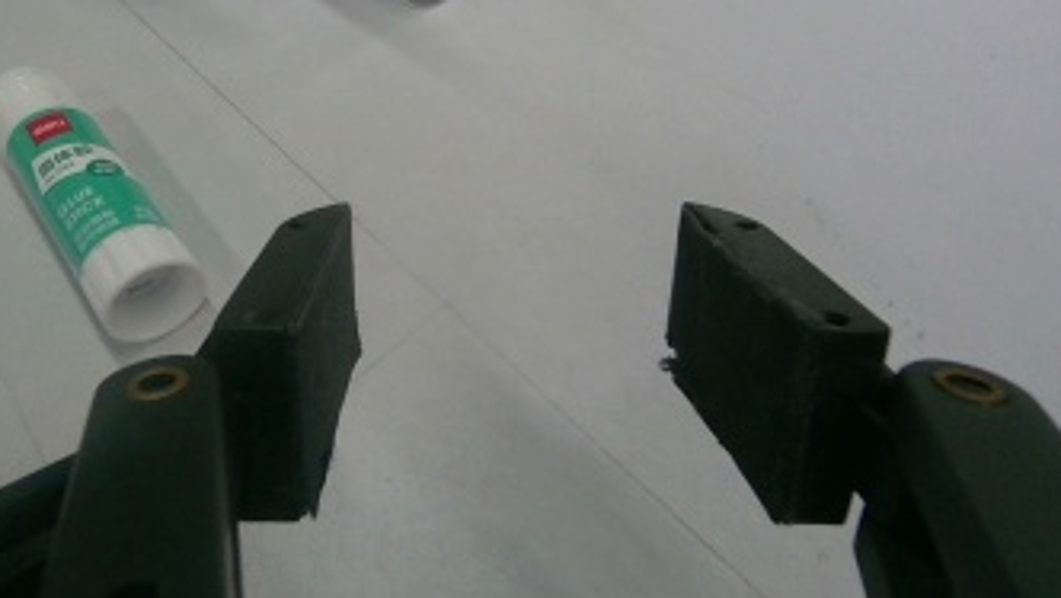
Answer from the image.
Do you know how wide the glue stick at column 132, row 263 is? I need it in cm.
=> Somewhere near 2.3 centimeters.
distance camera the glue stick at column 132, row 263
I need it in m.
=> It's 0.157 meters away.
